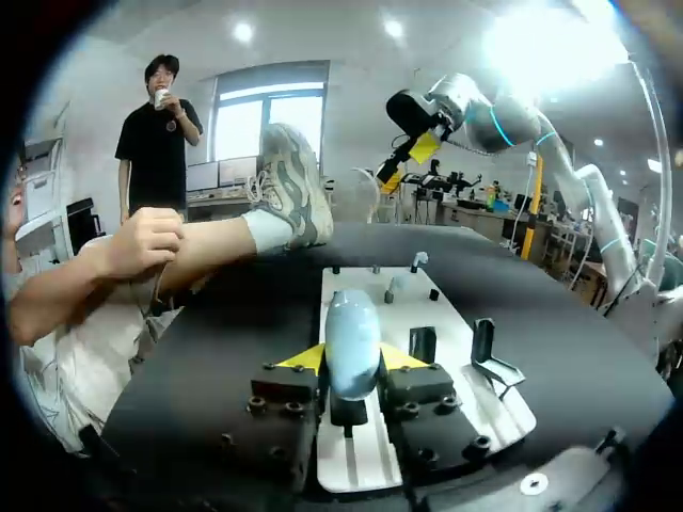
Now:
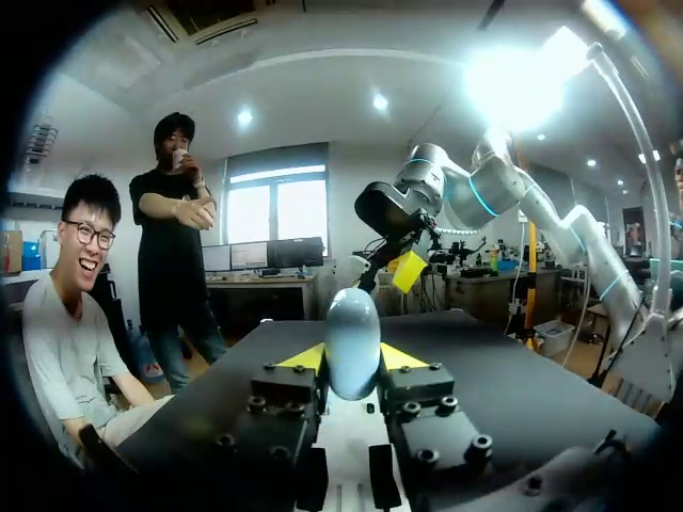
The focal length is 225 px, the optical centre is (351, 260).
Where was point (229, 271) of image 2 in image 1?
[217, 188]
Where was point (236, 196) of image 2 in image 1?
[226, 113]
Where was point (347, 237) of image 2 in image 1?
[342, 153]
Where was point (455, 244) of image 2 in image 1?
[453, 174]
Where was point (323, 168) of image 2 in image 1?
[322, 85]
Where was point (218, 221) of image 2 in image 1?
[205, 138]
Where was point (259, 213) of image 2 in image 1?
[250, 129]
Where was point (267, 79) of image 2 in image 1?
out of view
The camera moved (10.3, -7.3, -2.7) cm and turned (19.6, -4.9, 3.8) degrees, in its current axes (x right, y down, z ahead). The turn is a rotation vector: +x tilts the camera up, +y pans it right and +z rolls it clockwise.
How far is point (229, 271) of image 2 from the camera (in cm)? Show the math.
Match in image 1: (217, 188)
Lens distortion: too large to triangulate
Depth by eye: about 249.2 cm
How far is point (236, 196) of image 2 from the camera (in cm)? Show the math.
Match in image 1: (226, 113)
Lens distortion: too large to triangulate
Depth by eye: about 293.6 cm
